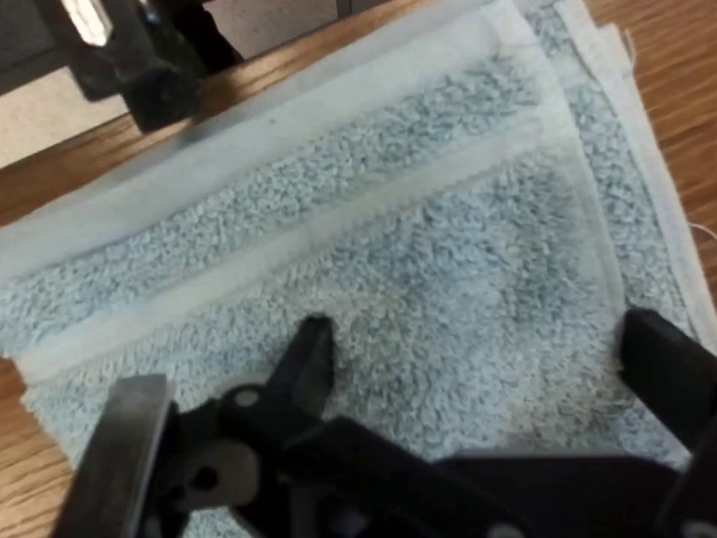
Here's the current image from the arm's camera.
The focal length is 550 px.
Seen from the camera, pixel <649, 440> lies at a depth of 5.8 in.
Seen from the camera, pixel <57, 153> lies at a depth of 6.3 in.
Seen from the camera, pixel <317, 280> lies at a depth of 5.9 in.
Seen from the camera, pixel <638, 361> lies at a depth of 5.5 in.
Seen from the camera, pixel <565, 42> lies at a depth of 5.5 in.
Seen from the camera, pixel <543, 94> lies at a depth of 5.4 in.
